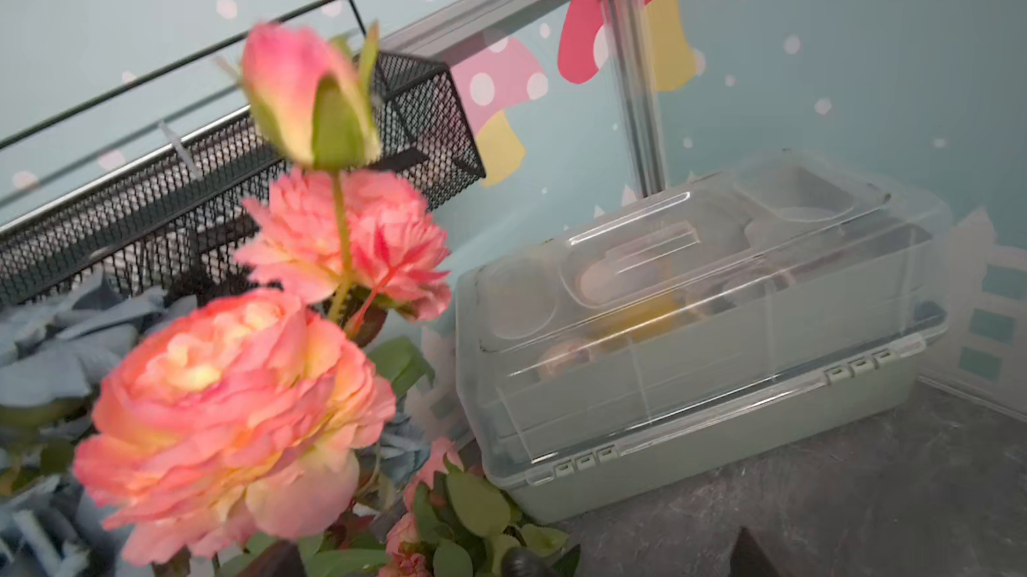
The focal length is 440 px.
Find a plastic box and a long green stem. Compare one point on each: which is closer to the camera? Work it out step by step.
Plastic box: pixel (769, 272), depth ≈ 33.7 cm
Long green stem: pixel (337, 190), depth ≈ 13.2 cm
Compare the depths: 13.2 < 33.7
Closer: long green stem
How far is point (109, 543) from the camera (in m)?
0.15
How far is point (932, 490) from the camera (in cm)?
37.8
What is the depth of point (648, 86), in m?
0.59
